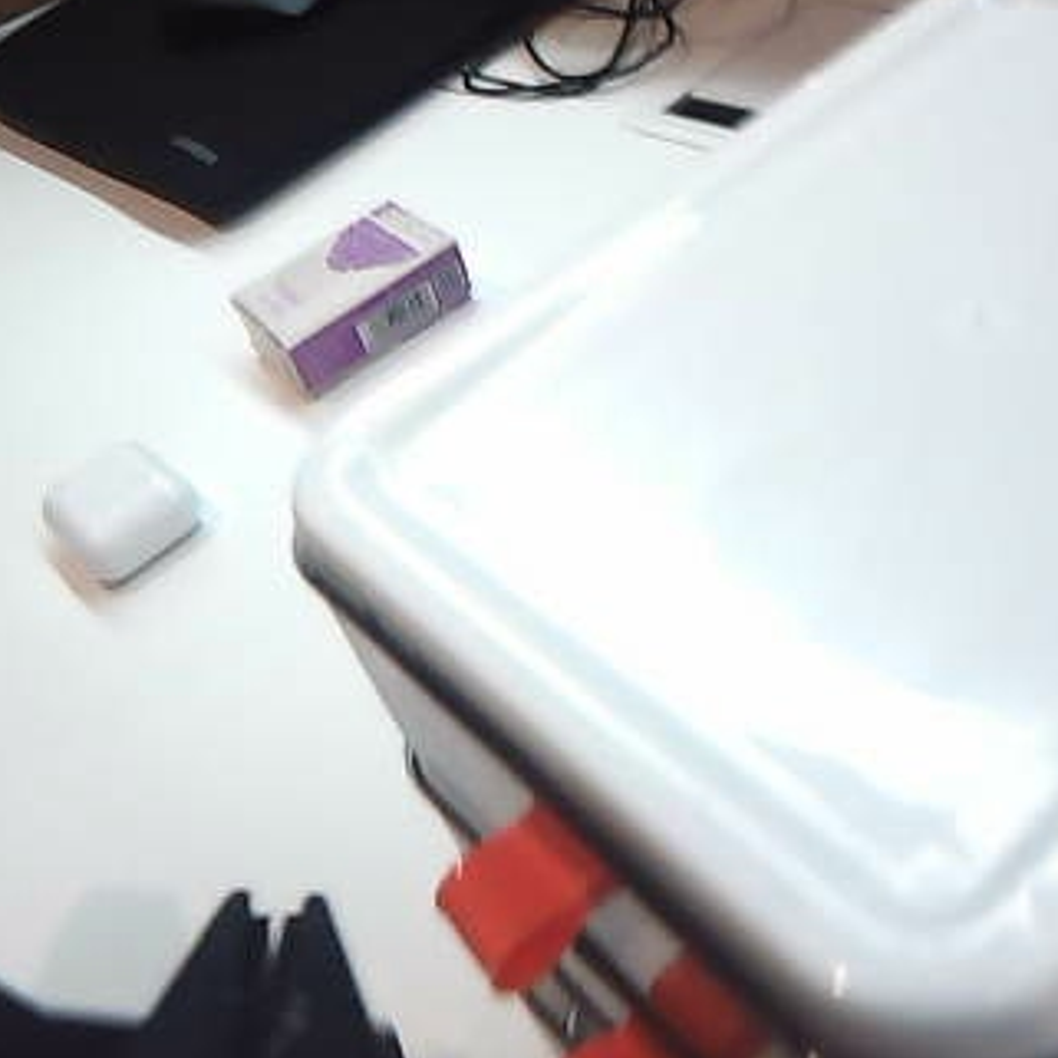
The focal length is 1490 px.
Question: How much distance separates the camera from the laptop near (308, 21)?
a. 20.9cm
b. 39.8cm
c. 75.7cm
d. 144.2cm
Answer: c

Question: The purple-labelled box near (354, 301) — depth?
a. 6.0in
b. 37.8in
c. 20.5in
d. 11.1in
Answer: c

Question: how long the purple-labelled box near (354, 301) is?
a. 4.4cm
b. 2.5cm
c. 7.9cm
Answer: c

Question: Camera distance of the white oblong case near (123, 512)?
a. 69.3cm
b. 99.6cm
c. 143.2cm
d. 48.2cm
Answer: d

